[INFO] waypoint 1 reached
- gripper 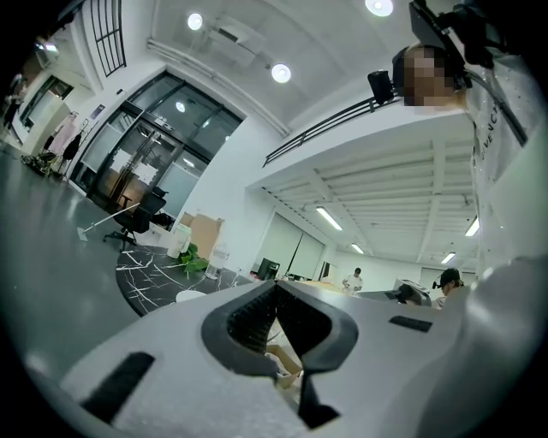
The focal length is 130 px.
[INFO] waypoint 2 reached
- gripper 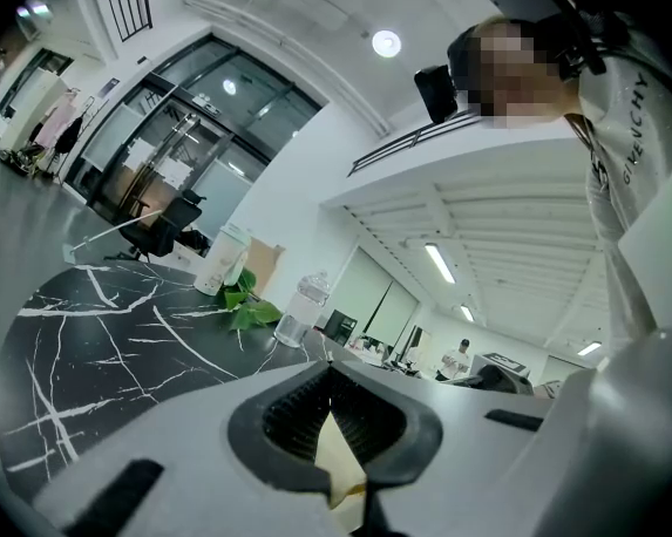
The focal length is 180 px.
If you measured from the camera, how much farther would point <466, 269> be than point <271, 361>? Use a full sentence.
Along the depth axis, point <466, 269> lies beyond point <271, 361> by 8.7 ft.
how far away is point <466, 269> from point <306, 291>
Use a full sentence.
The estimated distance from point <466, 269> to point <306, 291> is 11.6 ft.
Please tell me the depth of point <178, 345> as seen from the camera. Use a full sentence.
The photo places point <178, 345> at a depth of 0.5 ft.
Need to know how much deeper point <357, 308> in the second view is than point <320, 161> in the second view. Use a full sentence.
How much farther point <357, 308> in the second view is than point <320, 161> in the second view from the camera: 3.8 ft.
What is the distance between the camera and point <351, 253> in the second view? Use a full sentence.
From where the picture was taken, point <351, 253> in the second view is about 12.5 ft away.
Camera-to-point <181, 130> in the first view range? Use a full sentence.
From where the picture was taken, point <181, 130> in the first view is about 8.9 ft away.
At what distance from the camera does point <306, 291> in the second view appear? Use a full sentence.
The camera sees point <306, 291> in the second view at a depth of 1.3 ft.
